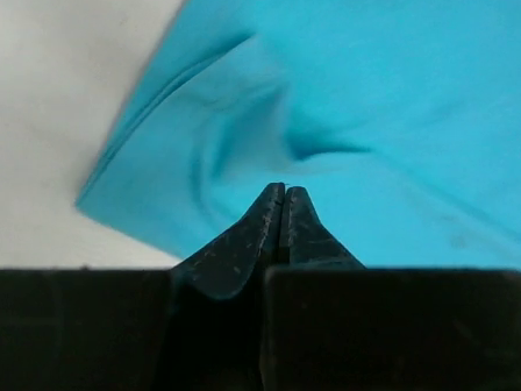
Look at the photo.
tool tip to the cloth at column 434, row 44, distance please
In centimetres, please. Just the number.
10.3
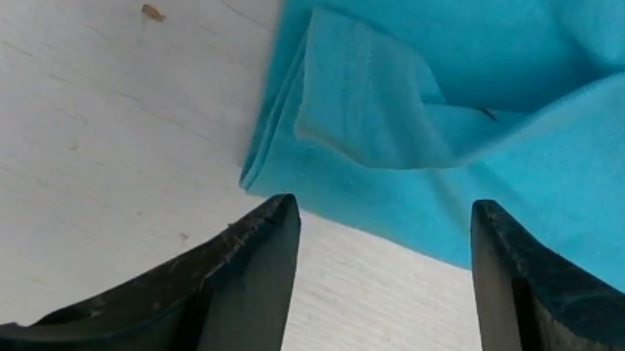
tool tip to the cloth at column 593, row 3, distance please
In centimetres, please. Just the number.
9.5
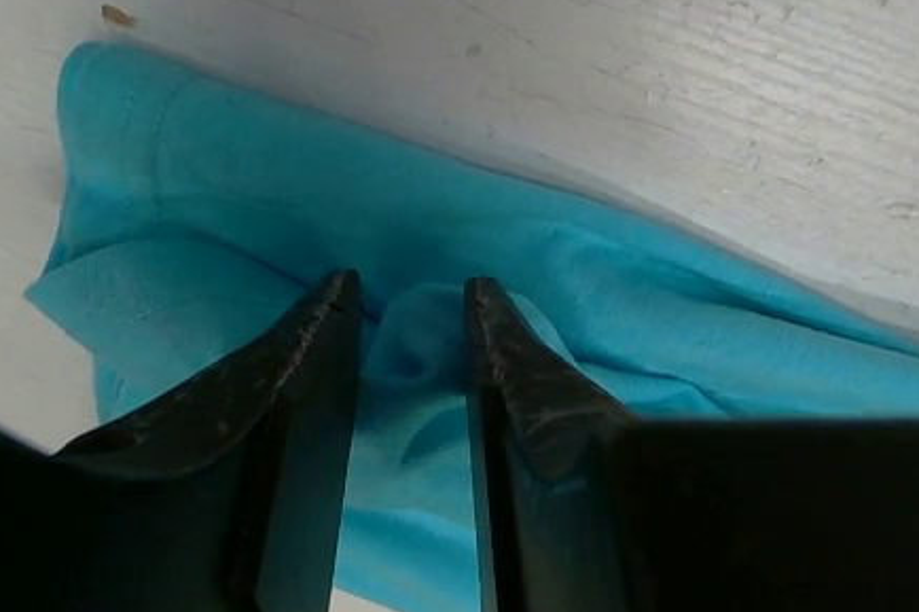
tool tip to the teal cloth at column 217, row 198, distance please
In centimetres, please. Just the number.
4.5
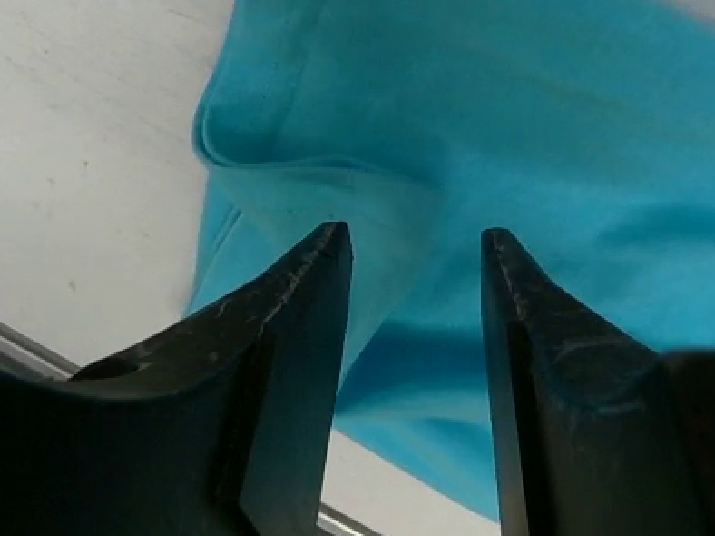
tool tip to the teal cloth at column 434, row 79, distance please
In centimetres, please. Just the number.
4.0
